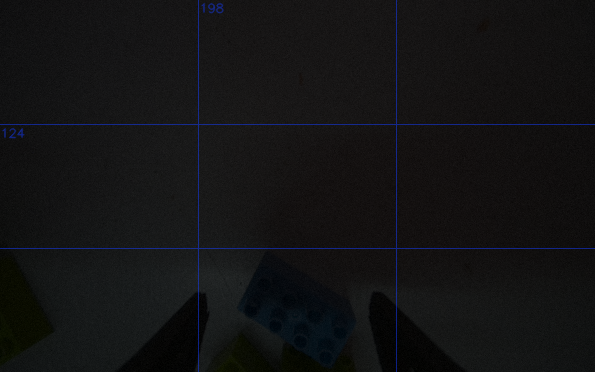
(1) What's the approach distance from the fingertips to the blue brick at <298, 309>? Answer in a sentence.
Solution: It's 16 millimeters.
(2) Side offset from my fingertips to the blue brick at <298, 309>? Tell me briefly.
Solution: About 8 millimeters to the right.
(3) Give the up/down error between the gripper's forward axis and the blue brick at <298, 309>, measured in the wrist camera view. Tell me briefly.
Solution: 28 millimeters down.
